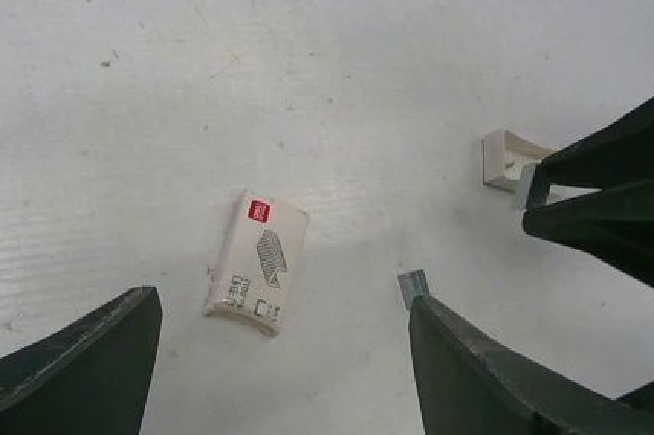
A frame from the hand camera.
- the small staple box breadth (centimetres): 3
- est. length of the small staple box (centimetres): 5
